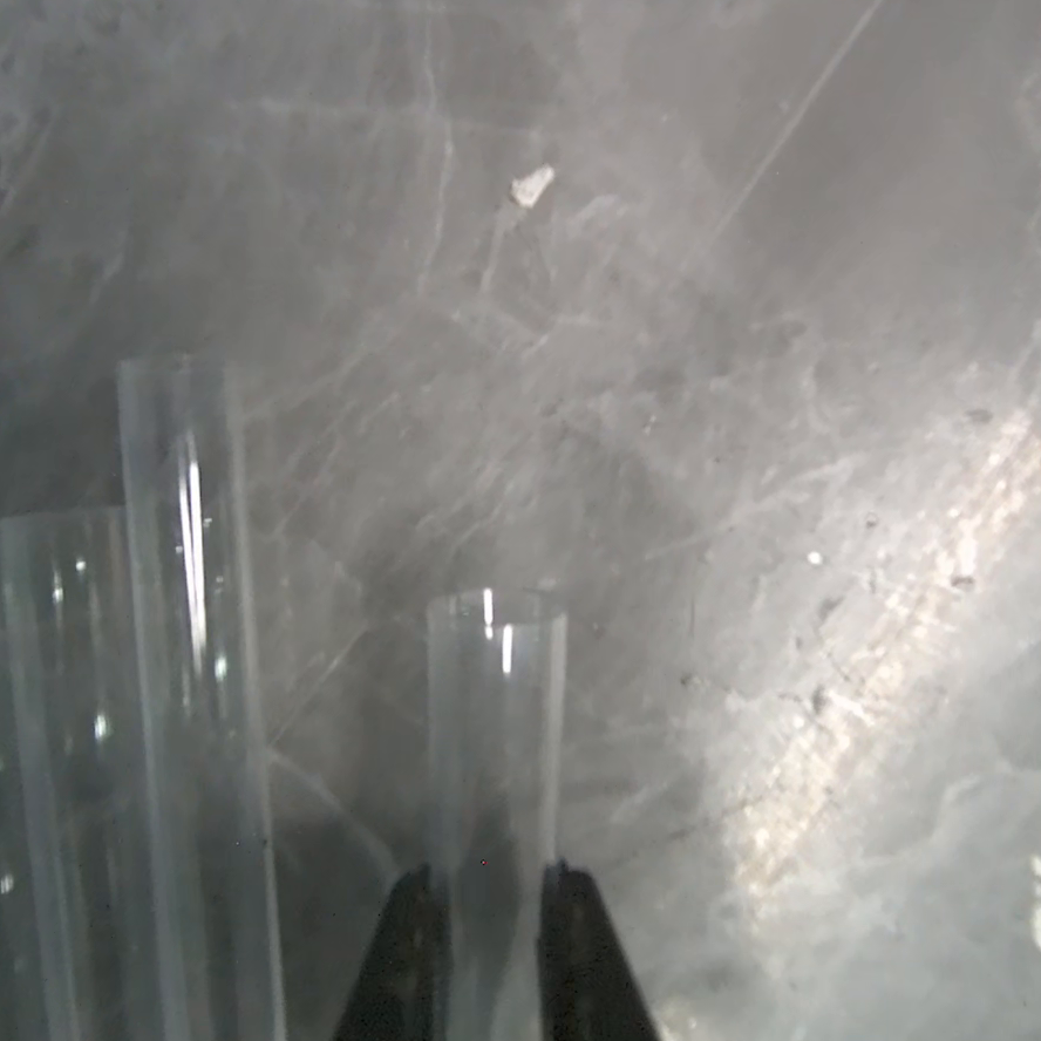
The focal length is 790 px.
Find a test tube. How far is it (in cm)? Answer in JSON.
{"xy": [213, 910], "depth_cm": 10.9}
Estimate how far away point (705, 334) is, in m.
0.11
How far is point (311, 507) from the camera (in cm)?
11.0
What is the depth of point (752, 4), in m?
0.11
